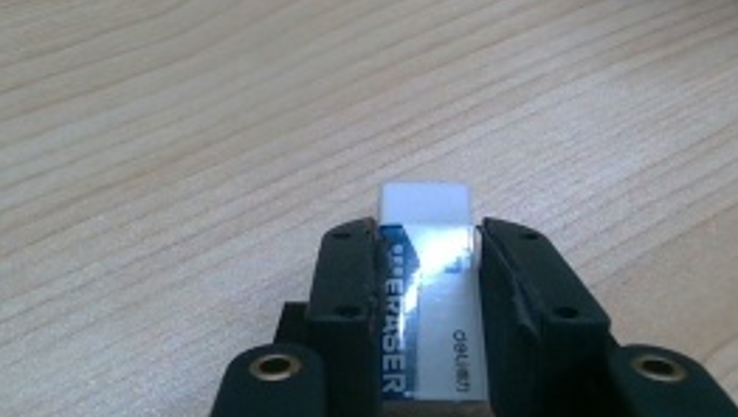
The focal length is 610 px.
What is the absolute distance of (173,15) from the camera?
0.161 metres

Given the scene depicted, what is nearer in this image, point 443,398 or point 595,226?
point 443,398

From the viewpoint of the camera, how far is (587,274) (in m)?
0.118

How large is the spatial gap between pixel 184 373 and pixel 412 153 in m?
0.065

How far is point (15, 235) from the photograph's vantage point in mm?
123

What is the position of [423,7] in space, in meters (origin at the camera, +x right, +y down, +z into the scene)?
(0.014, -0.053, 0.163)

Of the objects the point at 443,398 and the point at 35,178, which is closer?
the point at 443,398

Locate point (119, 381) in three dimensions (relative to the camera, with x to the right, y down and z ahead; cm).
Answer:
(-4.4, 3.1, 10.6)

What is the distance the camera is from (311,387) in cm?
6.6

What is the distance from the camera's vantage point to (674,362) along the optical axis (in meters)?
0.068

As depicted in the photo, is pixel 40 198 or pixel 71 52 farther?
pixel 71 52

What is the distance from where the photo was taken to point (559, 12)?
16.2 centimetres

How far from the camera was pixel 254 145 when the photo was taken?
13.6cm

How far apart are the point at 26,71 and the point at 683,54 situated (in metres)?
0.161

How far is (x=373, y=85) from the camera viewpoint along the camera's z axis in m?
0.147

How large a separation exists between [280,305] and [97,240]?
0.041 meters

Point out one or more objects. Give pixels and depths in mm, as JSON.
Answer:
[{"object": "white eraser", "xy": [426, 302], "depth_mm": 94}, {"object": "wooden table", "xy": [54, 111], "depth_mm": 142}]

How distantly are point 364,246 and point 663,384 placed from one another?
43 millimetres
